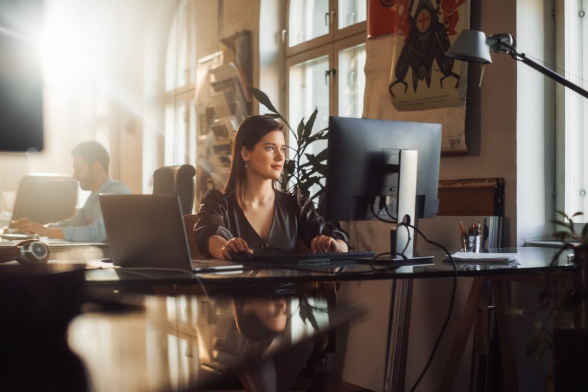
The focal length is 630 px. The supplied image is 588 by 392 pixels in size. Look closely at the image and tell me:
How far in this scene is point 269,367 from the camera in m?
2.05

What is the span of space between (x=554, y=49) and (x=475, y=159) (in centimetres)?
61

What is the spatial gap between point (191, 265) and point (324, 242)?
69 centimetres

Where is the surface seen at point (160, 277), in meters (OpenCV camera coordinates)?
(-0.34, 0.21, 1.60)

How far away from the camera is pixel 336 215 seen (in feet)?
6.62

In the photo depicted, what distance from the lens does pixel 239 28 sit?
514 centimetres

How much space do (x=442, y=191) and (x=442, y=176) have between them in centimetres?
9

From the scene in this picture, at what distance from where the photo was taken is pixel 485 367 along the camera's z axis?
102 inches

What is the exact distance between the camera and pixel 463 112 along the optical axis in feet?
9.36

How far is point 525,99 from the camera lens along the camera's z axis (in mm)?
2734

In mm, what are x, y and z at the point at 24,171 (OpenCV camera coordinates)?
(-3701, -331, 8594)

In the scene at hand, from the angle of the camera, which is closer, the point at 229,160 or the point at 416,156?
the point at 416,156

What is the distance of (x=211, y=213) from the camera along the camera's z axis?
2.43 meters

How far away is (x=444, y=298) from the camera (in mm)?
2910

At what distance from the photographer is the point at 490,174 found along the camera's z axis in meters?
2.80

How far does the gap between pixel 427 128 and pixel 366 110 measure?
132 centimetres

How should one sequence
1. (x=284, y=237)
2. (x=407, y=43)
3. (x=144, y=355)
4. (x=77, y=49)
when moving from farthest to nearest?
(x=77, y=49)
(x=407, y=43)
(x=284, y=237)
(x=144, y=355)

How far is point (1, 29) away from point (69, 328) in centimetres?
68

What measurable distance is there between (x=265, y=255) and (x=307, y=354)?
47 centimetres

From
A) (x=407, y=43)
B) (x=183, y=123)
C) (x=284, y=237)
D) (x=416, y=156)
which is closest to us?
(x=416, y=156)

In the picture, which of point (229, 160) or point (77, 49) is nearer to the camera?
point (229, 160)

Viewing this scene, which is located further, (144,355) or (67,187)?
(67,187)

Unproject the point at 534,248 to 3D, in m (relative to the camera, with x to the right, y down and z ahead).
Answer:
(0.98, 0.21, 2.56)
